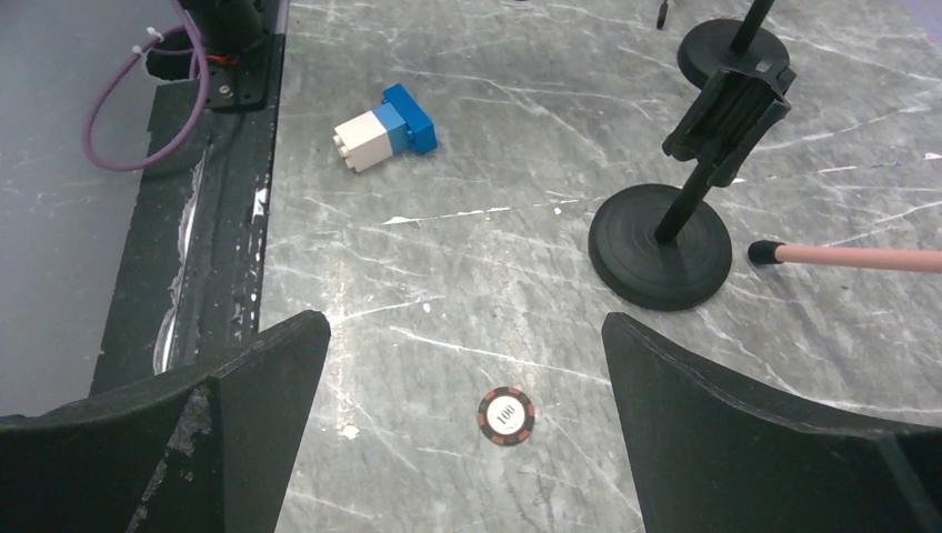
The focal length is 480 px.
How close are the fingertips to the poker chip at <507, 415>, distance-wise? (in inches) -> 8.4 inches
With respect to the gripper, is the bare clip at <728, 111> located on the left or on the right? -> Right
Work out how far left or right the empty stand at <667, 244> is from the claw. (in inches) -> Right by 6.1 inches
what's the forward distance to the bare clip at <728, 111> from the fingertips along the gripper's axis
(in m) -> 0.130 metres
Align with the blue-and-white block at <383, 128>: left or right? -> Left
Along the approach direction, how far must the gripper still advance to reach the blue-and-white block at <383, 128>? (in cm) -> 28.9 centimetres
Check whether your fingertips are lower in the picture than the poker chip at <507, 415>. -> No
